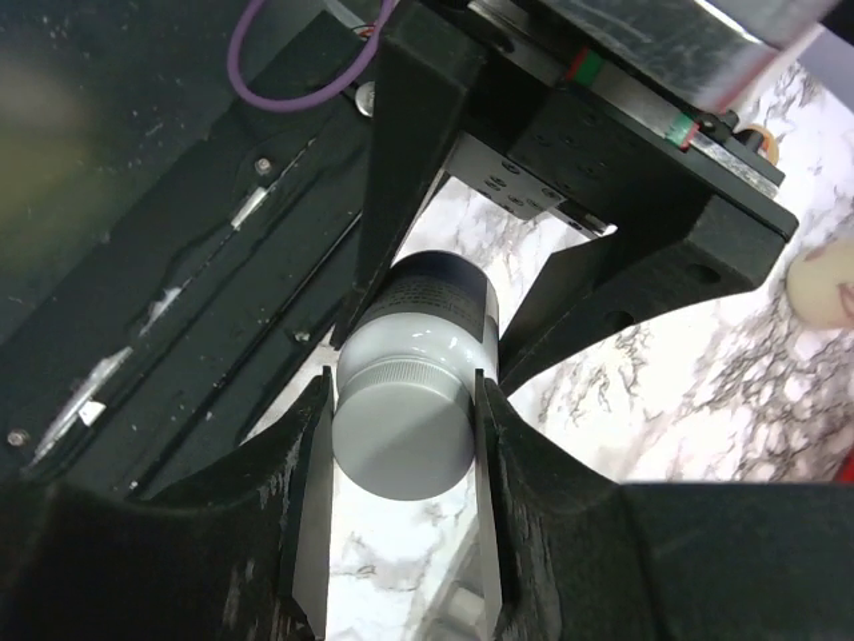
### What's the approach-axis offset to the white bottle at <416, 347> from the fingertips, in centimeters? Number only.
0.8

